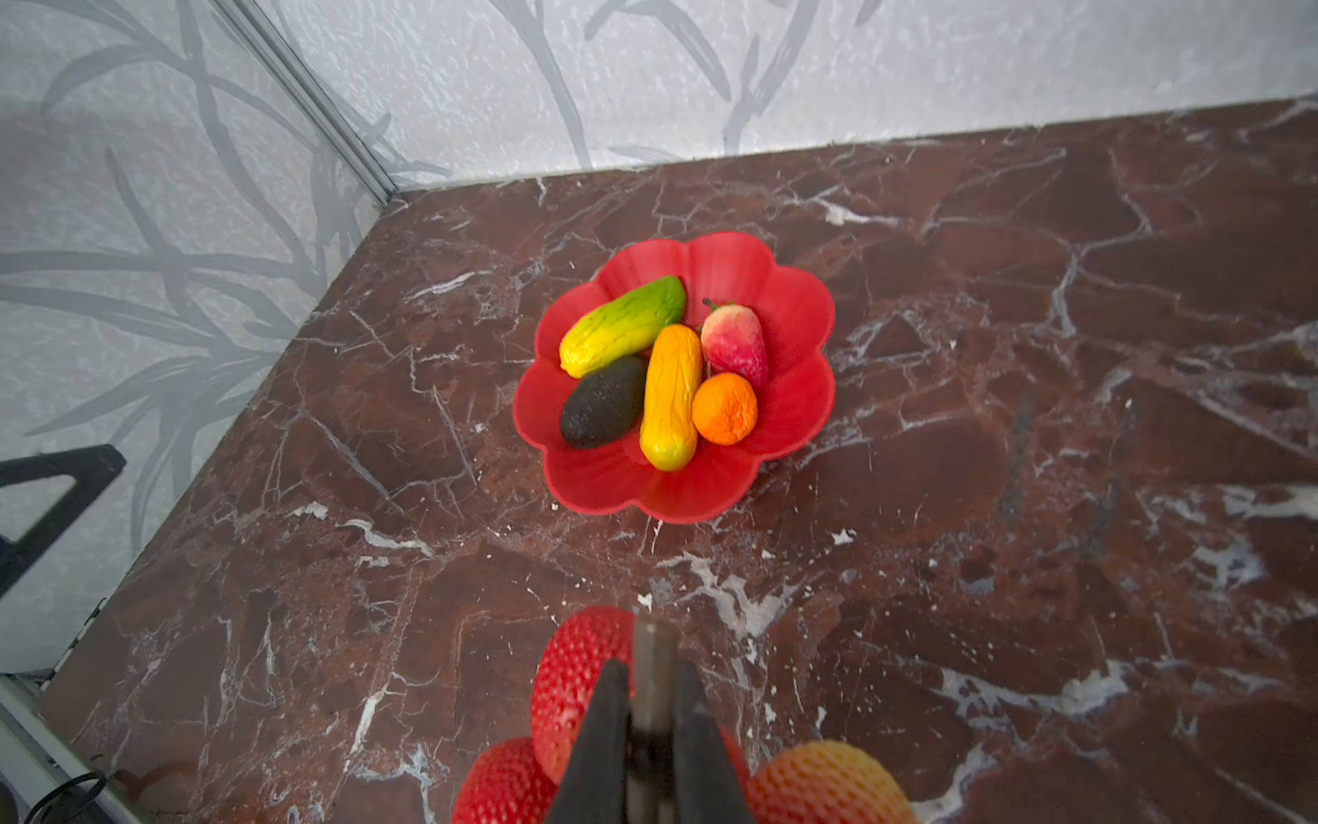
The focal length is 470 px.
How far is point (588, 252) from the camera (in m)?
0.532
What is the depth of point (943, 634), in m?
0.268
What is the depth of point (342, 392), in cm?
54.5
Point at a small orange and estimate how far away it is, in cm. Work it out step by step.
Position in the image: (725, 410)
Endpoints: (692, 408), (756, 408)
Size in pixels = 756 - 692 = 64 px
Real size ≈ 4.6 cm
Distance from the camera = focal length * real size / size in pixels = 470 * 4.6 / 64 = 33.8 cm
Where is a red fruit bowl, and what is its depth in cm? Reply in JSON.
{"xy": [725, 267], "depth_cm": 40.7}
